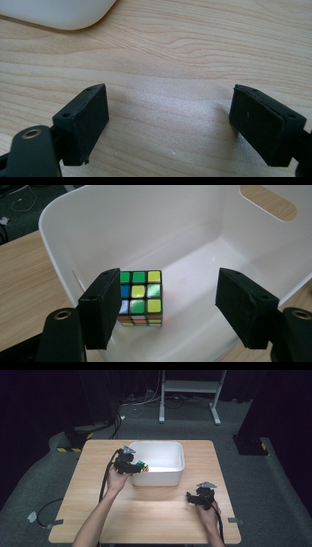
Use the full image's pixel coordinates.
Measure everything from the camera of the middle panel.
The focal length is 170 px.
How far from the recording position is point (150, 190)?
0.217 meters

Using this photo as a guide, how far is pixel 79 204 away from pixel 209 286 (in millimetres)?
211

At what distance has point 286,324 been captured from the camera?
0.062m

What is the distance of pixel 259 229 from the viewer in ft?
0.841

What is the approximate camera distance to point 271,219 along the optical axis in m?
0.236

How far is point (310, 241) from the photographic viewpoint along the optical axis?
20.7 cm

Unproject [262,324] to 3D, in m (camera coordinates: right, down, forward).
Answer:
(0.043, 0.021, 0.071)

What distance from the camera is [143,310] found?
0.193 m

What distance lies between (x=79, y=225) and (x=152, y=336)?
0.166 meters

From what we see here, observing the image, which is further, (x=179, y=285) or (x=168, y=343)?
(x=179, y=285)

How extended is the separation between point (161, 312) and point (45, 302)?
190mm

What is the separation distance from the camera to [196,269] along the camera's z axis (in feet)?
0.948

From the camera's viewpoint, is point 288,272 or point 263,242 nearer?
point 288,272

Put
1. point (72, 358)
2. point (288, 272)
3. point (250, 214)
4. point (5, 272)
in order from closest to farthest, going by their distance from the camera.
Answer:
point (72, 358)
point (288, 272)
point (250, 214)
point (5, 272)

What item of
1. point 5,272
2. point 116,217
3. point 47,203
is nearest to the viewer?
point 116,217

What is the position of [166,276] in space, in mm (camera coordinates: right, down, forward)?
(17, 6, 281)

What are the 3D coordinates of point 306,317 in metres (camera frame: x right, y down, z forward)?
(0.055, 0.016, 0.064)

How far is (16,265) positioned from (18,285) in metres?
0.045

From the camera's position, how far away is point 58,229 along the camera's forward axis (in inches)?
6.44

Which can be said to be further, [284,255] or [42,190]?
[42,190]

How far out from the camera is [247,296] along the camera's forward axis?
7.5 centimetres

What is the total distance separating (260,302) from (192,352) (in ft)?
0.609

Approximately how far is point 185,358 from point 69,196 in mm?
228
